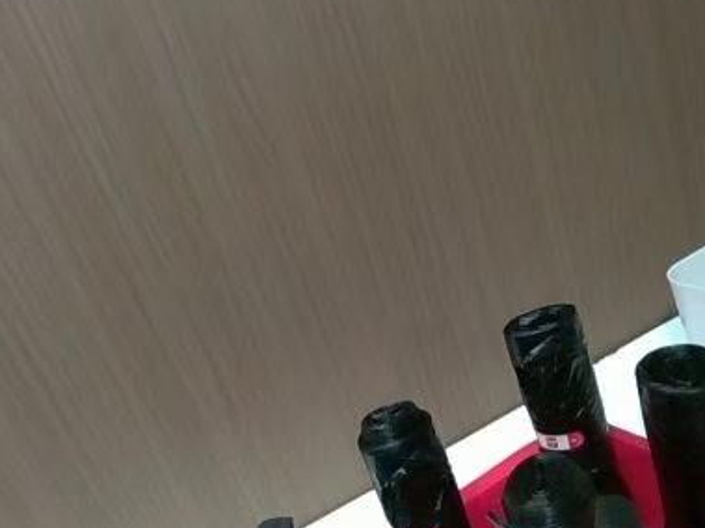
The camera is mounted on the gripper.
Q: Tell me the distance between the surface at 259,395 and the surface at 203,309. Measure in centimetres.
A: 8 centimetres
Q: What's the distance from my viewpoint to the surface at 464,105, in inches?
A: 23 inches
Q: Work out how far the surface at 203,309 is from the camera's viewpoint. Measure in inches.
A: 21 inches
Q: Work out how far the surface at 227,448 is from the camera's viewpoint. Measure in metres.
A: 0.55 metres
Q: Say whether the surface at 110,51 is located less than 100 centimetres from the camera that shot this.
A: yes
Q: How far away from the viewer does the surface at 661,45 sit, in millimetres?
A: 658 millimetres
